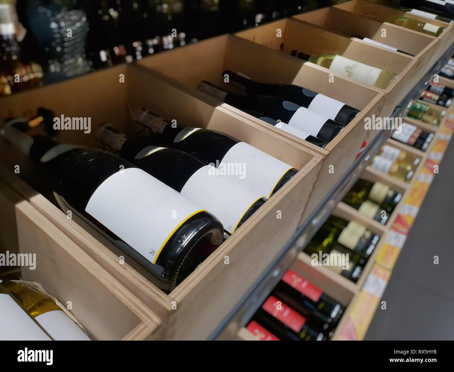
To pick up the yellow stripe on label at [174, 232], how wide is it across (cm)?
0.3 centimeters.
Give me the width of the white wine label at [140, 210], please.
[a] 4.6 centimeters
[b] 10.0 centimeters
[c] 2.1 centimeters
[b] 10.0 centimeters
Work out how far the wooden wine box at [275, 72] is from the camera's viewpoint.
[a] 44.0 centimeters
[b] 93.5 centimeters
[b] 93.5 centimeters
